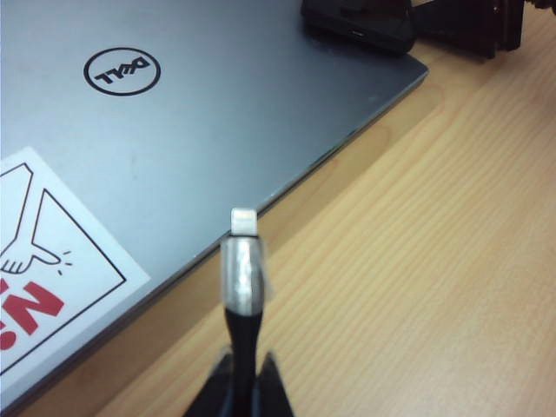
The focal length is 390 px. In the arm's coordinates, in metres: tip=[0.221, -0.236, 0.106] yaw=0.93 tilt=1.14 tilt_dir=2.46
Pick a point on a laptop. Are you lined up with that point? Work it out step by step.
Laptop: at (165, 115)
Where the gripper would land, going straight down: (246, 367)
Error right in the image ≈ -0.052 m
Error up in the image ≈ 0.138 m
Image right, in the arm's axes = (cos(yaw), sin(yaw)) = (cos(0.93), sin(0.93)) = (0.598, 0.802)
Image up, in the arm's axes = (-sin(yaw), cos(yaw)) = (-0.802, 0.598)
Move = error right * image right + error up * image up = -0.052 * (0.598, 0.802) + 0.138 * (-0.802, 0.598) = (-0.142, 0.041) m
Goal = tip + move = (0.221, -0.236) + (-0.142, 0.041) = (0.079, -0.195) m
Length of the move = sqrt((-0.142)^2 + 0.041^2) = 0.148 m
Lined up (within 0.02 m)? 0.148 >= 0.02, so no
